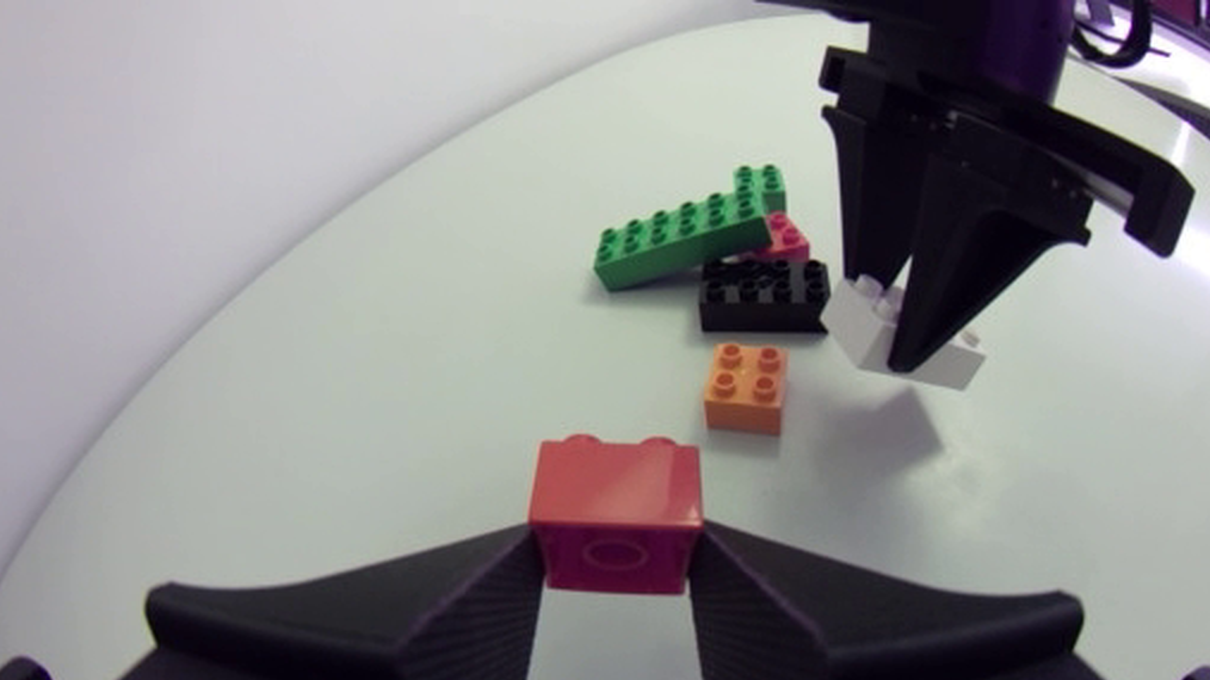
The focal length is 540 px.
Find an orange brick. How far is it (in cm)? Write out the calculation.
Pixel: (745, 382)
Edges: (740, 431), (748, 348)
Size in the image = sqrt((748 - 740)^2 + (431 - 348)^2) = 83 px
Actual size ≈ 3.5 cm
Distance = focal length * actual size / size in the image = 540 * 3.5 / 83 = 22.8 cm
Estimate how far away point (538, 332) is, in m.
0.290
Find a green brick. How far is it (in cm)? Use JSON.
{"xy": [693, 235], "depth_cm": 26.1}
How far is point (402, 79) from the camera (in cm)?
47.5
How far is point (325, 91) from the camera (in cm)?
42.3
